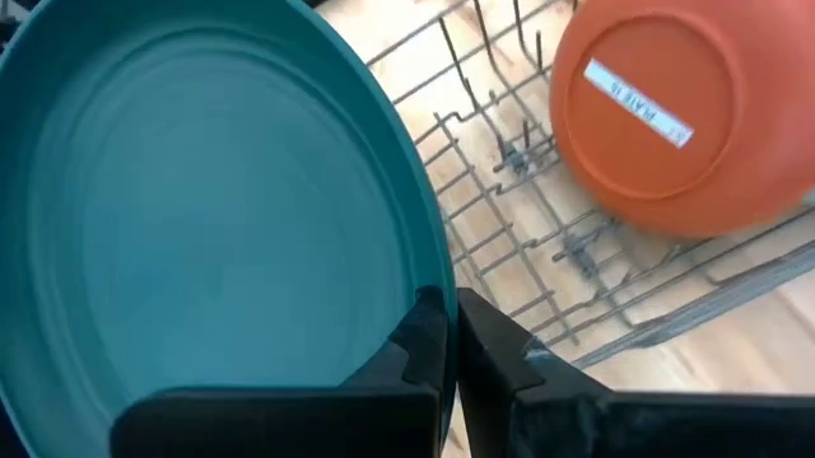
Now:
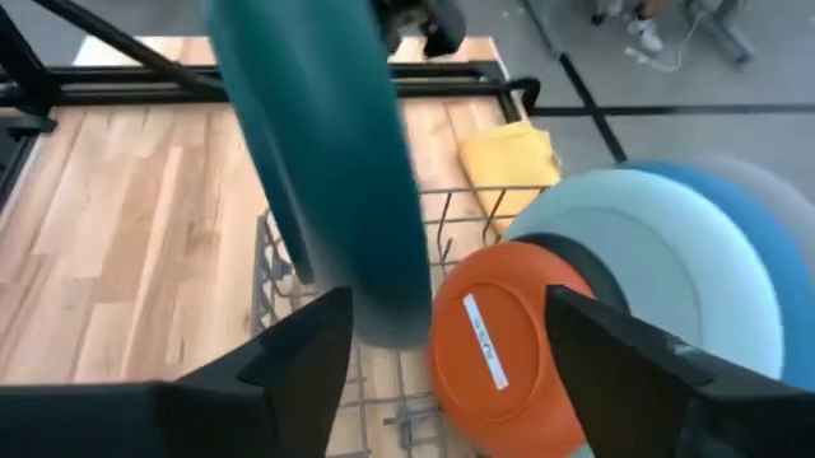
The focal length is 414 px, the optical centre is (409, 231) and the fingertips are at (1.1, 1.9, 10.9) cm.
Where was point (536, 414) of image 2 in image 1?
[757, 136]
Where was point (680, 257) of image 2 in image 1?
out of view
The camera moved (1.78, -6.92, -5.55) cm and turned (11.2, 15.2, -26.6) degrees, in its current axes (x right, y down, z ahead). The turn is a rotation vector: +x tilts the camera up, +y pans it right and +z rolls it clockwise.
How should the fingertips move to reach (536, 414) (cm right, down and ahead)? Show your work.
In image 1: (757, 136)
Lens distortion: small
With the camera's turn undone = (757, 136) rotated by (-11.2, -15.2, 26.6) degrees = (593, 342)
Parallax in y = 342 - 414 = -72 px
Pixels from centre = 342 - 231 = 111 px
Depth = (focal length × move down - pixels from centre × move ahead) / parallax = (414 × (-6.92) - 111 × (-5.55)) / (-72) = (-2864.88 - (-616.05)) / (-72) = -2248.83 / (-72) = 31.2 cm
Right of the camera ≈ 9.6 cm
Down from the camera ≈ 13.9 cm
From the fingertips = (right, down, depth) - fingertips = (9.6, 13.9, 31.2) - (1.1, 1.9, 10.9) = (8.5, 12.0, 20.3) cm
Between the fingers? no
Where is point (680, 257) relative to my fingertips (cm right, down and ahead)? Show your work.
In image 1: out of view, so can't triangulate
Depth ≈ 29.0 cm
Right of the camera ≈ 19.2 cm
Down from the camera ≈ 1.9 cm
From the fingertips = (right, down, depth) - fingertips = (19.2, 1.9, 29.0) - (1.1, 1.9, 10.9) = (18.1, 0.0, 18.1) cm
Between the fingers? no
